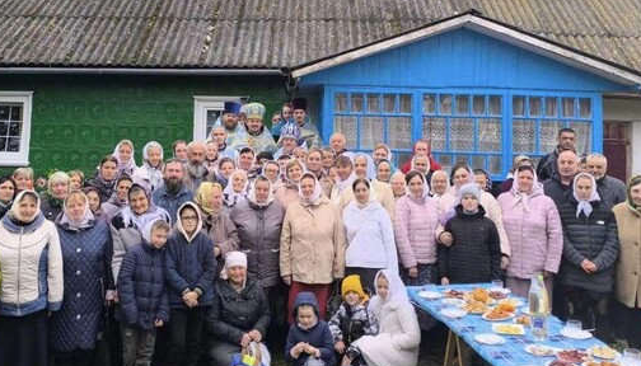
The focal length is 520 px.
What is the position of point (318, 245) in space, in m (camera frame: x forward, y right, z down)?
(4.64, -0.02, 0.56)

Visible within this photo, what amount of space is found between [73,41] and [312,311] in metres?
8.15

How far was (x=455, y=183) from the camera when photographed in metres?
5.51

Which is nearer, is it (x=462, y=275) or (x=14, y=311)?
(x=14, y=311)

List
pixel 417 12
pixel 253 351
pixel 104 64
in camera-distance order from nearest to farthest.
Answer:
1. pixel 253 351
2. pixel 104 64
3. pixel 417 12

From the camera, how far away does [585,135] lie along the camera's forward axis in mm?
8685

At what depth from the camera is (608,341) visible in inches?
201

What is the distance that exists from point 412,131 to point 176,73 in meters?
4.30

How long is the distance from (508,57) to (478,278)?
4.97 metres

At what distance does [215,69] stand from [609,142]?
8.43m

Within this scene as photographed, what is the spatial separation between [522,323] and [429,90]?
535 centimetres

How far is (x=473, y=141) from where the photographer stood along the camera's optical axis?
8.58 metres

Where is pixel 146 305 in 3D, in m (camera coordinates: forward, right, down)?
(3.95, -1.35, 0.95)

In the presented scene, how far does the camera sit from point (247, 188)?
513 centimetres

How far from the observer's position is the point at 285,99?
378 inches

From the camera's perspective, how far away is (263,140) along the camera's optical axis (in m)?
6.89

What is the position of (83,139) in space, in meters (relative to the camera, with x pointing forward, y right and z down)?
(9.51, -4.49, -0.83)

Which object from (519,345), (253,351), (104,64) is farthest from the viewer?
(104,64)

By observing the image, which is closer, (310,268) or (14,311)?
(14,311)

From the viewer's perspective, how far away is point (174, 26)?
10.5m

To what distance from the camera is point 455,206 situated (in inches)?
191

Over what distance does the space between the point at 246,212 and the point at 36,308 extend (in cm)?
187

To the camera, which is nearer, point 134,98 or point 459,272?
point 459,272
